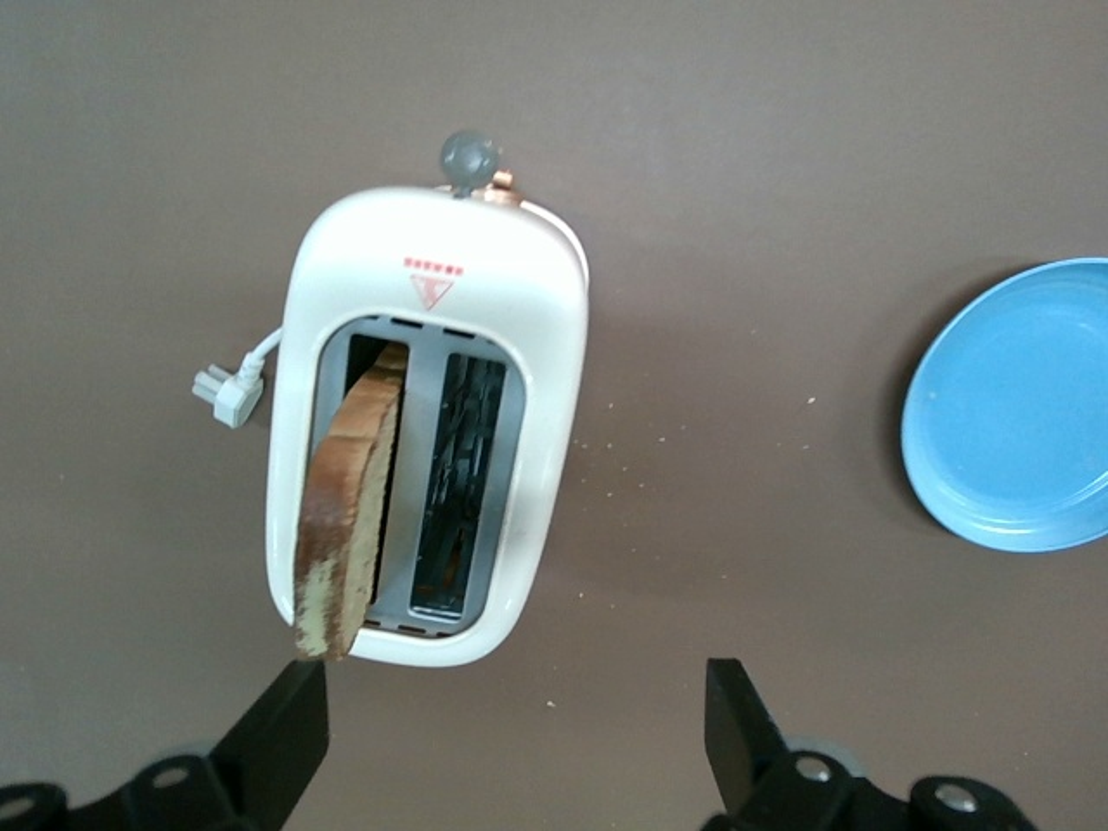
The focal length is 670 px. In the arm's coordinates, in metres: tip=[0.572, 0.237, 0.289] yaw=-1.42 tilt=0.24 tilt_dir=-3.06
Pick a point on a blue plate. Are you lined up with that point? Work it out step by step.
Blue plate: at (1006, 411)
Going straight down, the gripper lands at: (540, 465)
Offset right in the picture ≈ 0.307 m
Offset up in the picture ≈ -0.032 m, ignoring height (the point only appears above the landing spot because of the viewpoint)
Picture right, in the arm's axes = (cos(yaw), sin(yaw)) = (cos(-1.42), sin(-1.42)) = (0.150, -0.989)
Picture up, in the arm's axes = (-sin(yaw), cos(yaw)) = (0.989, 0.150)
Move = offset right * picture right + offset up * picture up = 0.307 * (0.150, -0.989) + (-0.032) * (0.989, 0.150) = (0.014, -0.308) m
Target = tip + move = (0.572, 0.237) + (0.014, -0.308) = (0.586, -0.071) m
Length of the move = sqrt(0.014^2 + (-0.308)^2) = 0.308 m
Lined up (within 0.02 m)? 0.308 >= 0.02, so no
